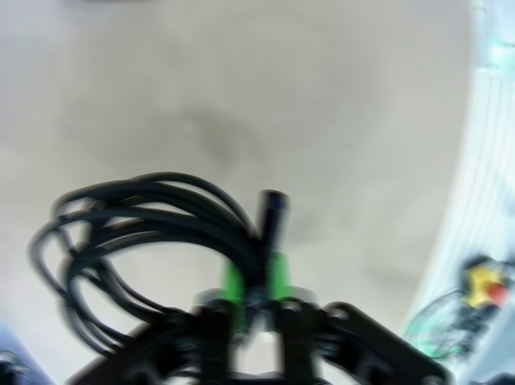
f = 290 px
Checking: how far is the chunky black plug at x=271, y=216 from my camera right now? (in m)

About 0.125 metres.

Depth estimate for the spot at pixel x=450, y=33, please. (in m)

About 0.177 metres.

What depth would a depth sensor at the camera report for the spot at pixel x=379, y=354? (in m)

About 0.080 metres.

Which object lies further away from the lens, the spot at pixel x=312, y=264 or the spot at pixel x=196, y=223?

The spot at pixel x=312, y=264.

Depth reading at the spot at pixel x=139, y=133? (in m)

About 0.206 metres.

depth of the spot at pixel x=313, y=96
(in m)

About 0.201 metres.

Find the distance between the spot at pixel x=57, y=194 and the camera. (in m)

About 0.224 metres.

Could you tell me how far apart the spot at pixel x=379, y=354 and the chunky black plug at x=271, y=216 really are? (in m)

About 0.071 metres.

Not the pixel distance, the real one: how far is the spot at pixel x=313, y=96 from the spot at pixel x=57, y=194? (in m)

About 0.235 metres.

